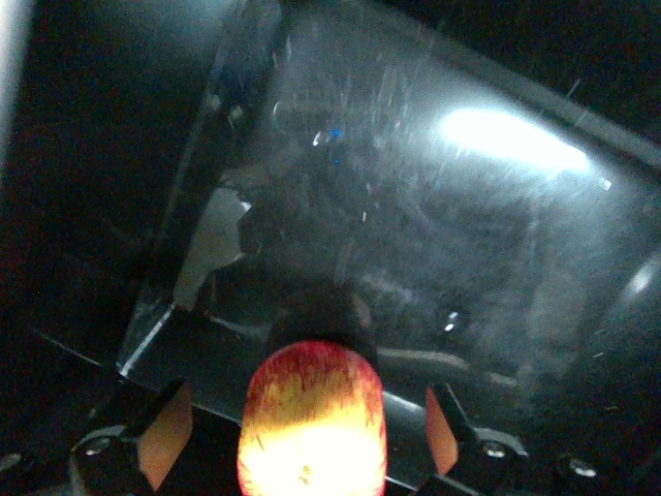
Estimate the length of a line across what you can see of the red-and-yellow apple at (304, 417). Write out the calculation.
True span ≈ 5.9 cm
Opposite edges: (243, 417), (384, 417)
Apparent span = 384 - 243 = 141 px
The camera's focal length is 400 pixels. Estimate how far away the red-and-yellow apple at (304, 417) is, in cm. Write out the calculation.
Distance from the camera = focal length × true span / apparent span = 400 × 5.9 / 141 = 16.7 cm
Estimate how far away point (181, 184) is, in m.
0.186
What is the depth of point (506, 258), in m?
0.193
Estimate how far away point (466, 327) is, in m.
0.206
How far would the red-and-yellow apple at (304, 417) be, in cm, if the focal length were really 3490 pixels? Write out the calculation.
Distance from the camera = focal length × true span / apparent span = 3490 × 5.9 / 141 = 146.0 cm
